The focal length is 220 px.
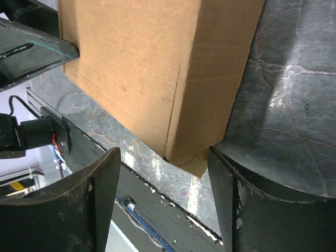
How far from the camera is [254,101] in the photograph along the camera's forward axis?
5.18 inches

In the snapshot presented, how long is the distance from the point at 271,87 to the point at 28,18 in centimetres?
24.9

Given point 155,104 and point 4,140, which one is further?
point 4,140

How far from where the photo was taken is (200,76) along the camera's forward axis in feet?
0.345

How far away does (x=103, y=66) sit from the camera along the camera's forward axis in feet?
0.522

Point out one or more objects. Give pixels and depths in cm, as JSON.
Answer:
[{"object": "box", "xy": [140, 60], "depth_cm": 12.3}]

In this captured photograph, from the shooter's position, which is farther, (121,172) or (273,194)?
(121,172)

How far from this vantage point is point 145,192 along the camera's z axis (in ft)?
0.825

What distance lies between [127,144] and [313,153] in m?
0.194

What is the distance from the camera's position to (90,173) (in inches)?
3.86

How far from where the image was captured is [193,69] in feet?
0.327

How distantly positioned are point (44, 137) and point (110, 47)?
15.54 inches

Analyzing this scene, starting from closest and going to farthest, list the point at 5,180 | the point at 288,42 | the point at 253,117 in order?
the point at 288,42 → the point at 253,117 → the point at 5,180

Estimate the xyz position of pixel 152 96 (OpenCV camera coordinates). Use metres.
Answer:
(-0.008, -0.016, 0.120)

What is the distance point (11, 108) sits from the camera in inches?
17.94

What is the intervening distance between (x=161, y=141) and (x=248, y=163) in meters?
0.063

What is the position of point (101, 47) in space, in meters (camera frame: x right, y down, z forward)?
(-0.048, -0.057, 0.156)

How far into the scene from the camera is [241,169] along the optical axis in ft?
0.332
